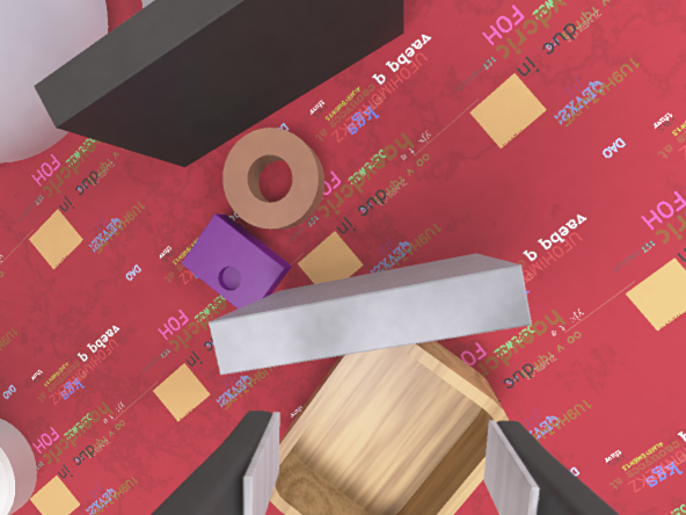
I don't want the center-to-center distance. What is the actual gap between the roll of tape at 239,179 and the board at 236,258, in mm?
10 millimetres
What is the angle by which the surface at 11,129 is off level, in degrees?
84°
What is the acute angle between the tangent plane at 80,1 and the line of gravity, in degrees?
9°
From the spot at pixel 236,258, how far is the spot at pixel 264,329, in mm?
102 millimetres
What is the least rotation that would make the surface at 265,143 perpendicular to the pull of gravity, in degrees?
0°
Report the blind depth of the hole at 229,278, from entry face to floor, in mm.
7 millimetres
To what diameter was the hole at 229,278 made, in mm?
17 millimetres
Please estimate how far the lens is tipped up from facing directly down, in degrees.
11°
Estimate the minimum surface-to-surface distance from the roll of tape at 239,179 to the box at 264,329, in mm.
44 millimetres
